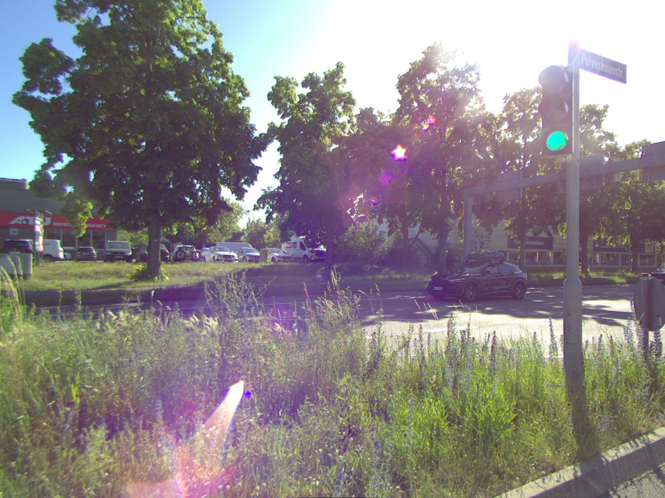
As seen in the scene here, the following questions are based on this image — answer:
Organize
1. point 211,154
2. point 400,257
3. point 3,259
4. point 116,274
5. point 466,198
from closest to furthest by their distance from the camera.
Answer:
point 211,154
point 3,259
point 116,274
point 466,198
point 400,257

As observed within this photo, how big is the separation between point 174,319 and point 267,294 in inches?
303

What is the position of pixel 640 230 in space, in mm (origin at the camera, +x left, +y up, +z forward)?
(-34483, 2020, 45462)

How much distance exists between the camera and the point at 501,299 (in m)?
15.4

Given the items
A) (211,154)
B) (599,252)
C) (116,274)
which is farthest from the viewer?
(599,252)

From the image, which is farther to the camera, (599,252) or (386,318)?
(599,252)

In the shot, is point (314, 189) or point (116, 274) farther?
point (116, 274)

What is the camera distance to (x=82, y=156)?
19.6m

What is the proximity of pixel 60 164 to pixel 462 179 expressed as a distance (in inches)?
960

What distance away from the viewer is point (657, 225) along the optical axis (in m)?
45.2

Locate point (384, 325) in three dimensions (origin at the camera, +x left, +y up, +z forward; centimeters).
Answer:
(-112, -158, 884)

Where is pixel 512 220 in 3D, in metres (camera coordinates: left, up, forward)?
(-15.89, 2.43, 35.91)

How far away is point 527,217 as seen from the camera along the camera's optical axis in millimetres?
33206

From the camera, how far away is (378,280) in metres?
23.3

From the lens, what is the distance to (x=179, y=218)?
70.9 ft

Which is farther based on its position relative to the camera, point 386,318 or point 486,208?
point 486,208

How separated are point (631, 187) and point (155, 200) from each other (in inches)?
1897

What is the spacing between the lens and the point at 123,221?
1997 centimetres

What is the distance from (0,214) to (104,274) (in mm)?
31450

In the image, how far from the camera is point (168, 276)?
2117 centimetres

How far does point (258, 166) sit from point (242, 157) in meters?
0.89

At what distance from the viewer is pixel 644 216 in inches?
1697

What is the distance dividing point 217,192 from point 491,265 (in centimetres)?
1400
